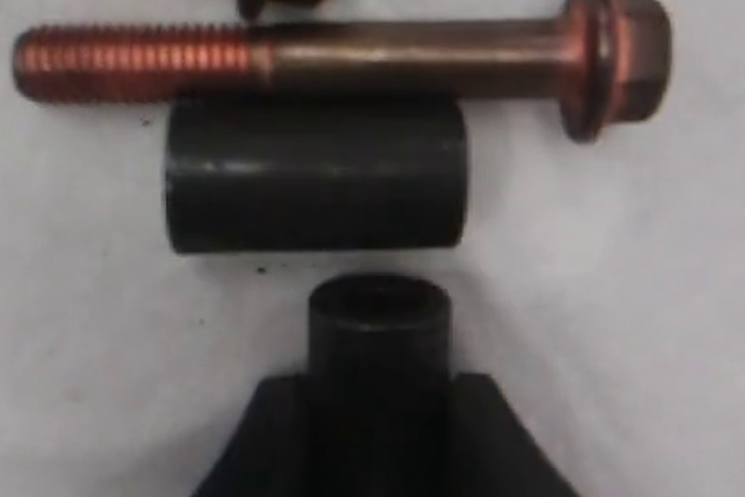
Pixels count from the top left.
The black sleeve — how wide is it in reality, in cm? A rough figure will do.

2

Measure the black sleeve for me, longest side. [cm] A rough figure will do.

3

